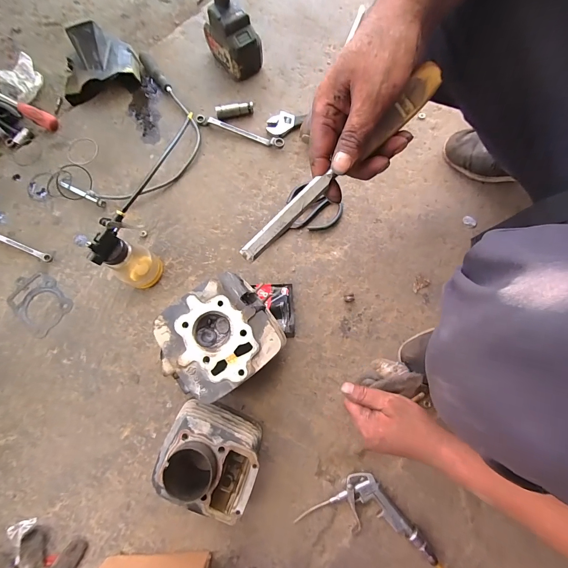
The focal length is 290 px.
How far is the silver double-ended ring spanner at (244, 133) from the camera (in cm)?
59.8
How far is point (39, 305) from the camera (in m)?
0.537
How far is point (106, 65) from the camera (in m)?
0.590
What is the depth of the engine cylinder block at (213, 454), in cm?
44.3
